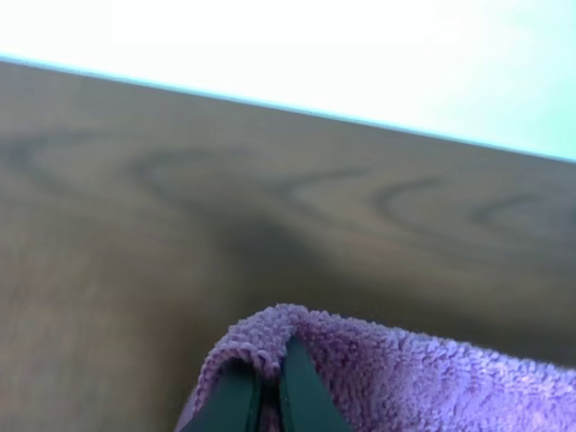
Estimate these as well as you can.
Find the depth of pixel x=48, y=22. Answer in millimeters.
325 mm

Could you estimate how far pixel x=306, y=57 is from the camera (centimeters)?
37.3 cm

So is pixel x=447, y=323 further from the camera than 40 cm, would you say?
no

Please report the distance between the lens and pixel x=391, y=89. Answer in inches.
16.2 in

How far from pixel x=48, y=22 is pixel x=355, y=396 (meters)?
0.381 m

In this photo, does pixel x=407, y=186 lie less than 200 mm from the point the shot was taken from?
no

